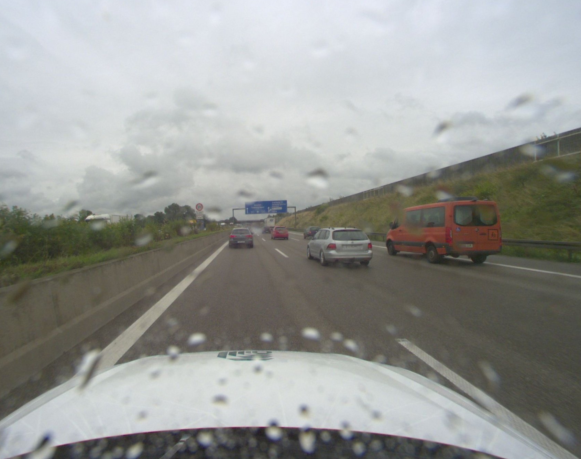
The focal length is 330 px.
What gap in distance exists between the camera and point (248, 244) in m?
21.5

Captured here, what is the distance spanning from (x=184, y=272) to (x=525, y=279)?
967cm

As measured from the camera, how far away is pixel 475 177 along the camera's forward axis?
36.3 metres

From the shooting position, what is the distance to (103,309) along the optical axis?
4.88 meters

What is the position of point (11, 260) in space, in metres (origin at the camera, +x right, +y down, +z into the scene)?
(-5.03, 0.55, 5.30)

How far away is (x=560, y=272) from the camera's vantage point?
454 inches

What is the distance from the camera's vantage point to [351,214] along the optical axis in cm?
6788

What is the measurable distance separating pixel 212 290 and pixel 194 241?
7841 millimetres

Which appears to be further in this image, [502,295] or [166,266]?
[166,266]

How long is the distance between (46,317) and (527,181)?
3296 centimetres

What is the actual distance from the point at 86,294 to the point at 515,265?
13.8 meters

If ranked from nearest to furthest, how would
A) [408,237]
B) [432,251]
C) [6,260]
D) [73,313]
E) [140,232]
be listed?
[73,313], [6,260], [140,232], [432,251], [408,237]

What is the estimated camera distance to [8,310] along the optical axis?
2.95 m

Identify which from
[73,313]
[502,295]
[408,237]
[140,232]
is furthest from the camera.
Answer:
[408,237]

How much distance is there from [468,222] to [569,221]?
1258 cm

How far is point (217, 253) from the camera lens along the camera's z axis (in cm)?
1834

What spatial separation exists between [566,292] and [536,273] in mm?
3180

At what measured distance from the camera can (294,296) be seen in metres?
7.19

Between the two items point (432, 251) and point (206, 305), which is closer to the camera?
point (206, 305)

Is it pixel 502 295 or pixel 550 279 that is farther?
pixel 550 279

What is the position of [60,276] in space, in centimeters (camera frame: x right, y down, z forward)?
(-299, 61, 393)

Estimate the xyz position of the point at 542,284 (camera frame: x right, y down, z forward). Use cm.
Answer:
(594, 131, 915)

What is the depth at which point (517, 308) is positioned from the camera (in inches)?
260
